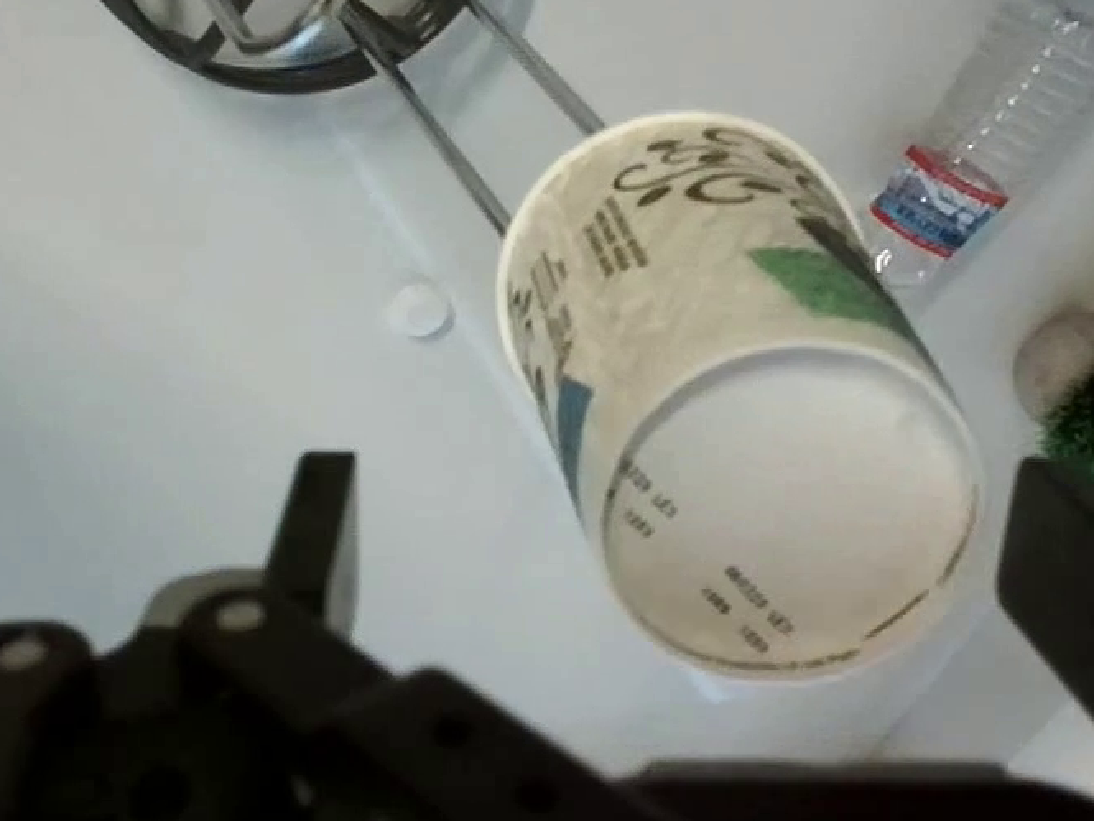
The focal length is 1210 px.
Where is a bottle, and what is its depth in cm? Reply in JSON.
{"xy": [979, 150], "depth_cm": 63.1}
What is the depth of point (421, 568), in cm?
74.8
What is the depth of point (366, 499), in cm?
68.7
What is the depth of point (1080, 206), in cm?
76.4
